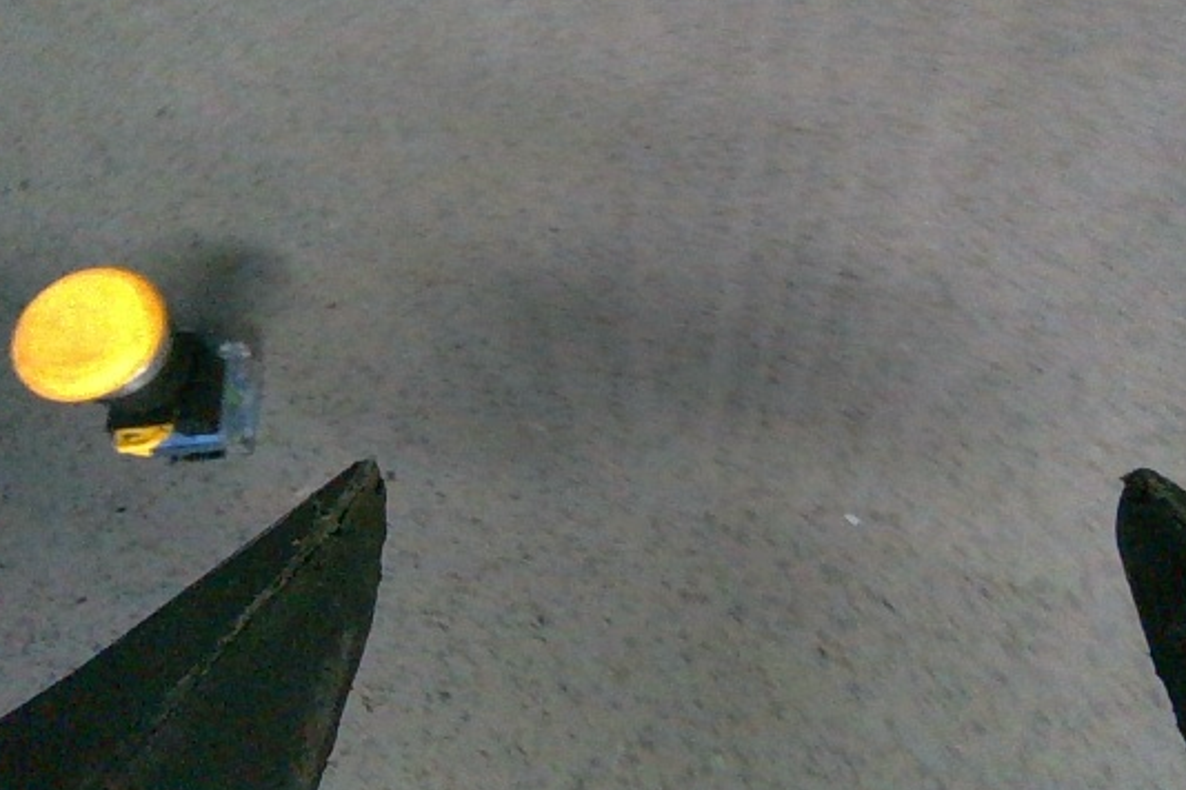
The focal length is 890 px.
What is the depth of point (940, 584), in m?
0.270
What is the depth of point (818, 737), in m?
0.249
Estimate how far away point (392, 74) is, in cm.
36.1
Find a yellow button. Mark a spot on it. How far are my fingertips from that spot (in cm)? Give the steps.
Where the fingertips would meet: pixel (749, 493), depth ~ 10.0 cm
Yellow button: pixel (94, 329), depth ~ 22.9 cm
Forward = object depth - fingertip depth = 22.9 - 10.0 = 12.9 cm
Right of the fingertips ~ -16.1 cm
Down from the fingertips ~ -1.3 cm
Distance = sqrt(forward**2 + right**2 + down**2) = sqrt(12.9**2 + (-16.1)**2 + (-1.3)**2) = 20.7 cm
